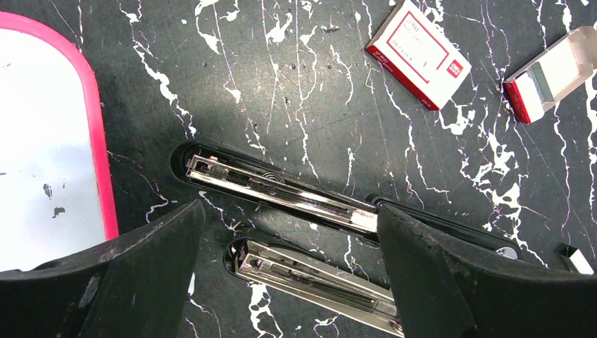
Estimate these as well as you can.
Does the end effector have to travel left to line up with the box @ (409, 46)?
no

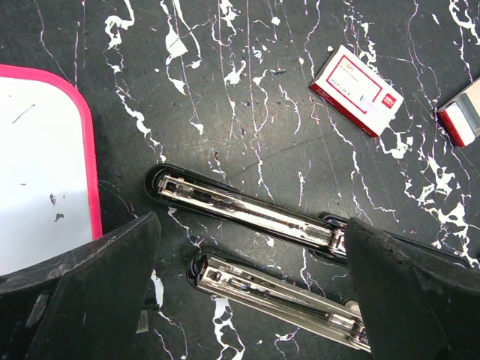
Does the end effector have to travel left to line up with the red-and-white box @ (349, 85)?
no

